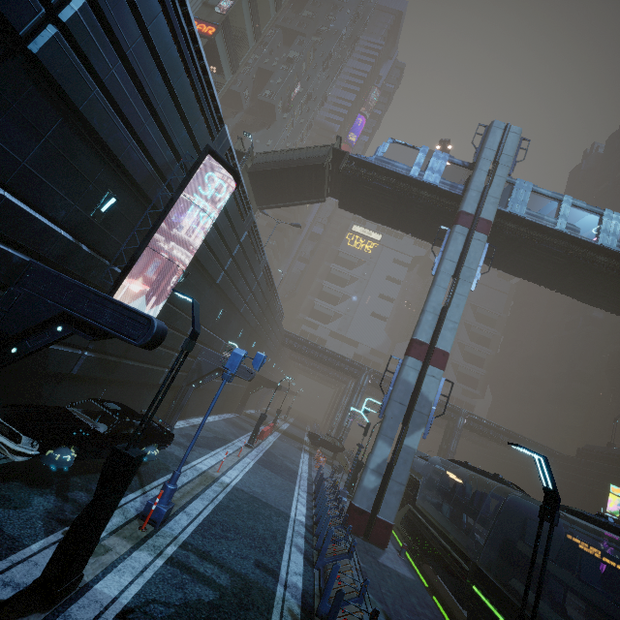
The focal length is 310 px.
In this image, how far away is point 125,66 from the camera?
772 cm

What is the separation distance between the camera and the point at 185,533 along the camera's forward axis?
28.9ft

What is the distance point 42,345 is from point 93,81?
20.0 ft

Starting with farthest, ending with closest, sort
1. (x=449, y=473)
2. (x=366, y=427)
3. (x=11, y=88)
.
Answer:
(x=366, y=427)
(x=449, y=473)
(x=11, y=88)

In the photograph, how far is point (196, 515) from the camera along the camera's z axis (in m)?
9.97

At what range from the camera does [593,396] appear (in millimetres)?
56875

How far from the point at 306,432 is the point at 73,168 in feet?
158

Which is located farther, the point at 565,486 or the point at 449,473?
the point at 565,486

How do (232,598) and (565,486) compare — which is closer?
(232,598)

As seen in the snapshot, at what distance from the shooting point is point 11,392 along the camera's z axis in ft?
27.8

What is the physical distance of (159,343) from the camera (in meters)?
7.18

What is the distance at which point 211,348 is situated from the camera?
20688mm

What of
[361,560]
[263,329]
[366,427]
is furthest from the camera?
[263,329]

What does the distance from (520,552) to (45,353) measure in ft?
53.8

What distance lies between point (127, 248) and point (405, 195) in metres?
18.3

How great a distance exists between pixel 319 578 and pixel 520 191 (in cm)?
2476

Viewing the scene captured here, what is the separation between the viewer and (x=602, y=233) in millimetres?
20406

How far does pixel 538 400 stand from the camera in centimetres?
6794

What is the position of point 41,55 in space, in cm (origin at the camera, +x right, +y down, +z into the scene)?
(-518, -490, 597)

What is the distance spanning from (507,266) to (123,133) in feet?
84.8

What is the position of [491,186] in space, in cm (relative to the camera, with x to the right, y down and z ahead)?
(1180, -802, 2014)

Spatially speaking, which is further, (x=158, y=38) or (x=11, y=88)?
(x=158, y=38)

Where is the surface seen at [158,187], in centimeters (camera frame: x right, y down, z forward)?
(-499, -403, 1020)
